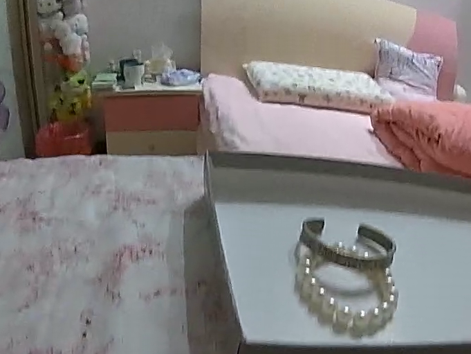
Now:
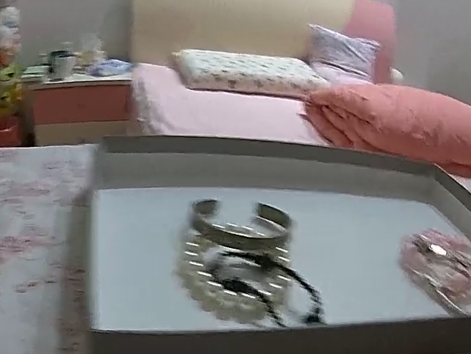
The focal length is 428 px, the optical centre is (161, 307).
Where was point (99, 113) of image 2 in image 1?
[170, 123]
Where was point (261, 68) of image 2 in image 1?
[329, 82]
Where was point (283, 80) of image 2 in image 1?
[351, 95]
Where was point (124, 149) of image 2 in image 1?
[231, 165]
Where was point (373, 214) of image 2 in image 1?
[459, 238]
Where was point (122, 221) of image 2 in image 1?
[241, 235]
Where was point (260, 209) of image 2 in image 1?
[363, 230]
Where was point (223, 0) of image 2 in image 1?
[289, 12]
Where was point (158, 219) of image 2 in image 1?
[272, 235]
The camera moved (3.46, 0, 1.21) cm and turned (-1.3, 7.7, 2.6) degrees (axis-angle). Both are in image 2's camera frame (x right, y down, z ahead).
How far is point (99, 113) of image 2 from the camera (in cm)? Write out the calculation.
In image 1: (170, 123)
Lens distortion: too large to triangulate
Depth by eye: about 177.9 cm
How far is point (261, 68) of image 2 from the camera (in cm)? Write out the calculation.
In image 1: (329, 82)
Lens distortion: too large to triangulate
Depth by eye: about 167.1 cm
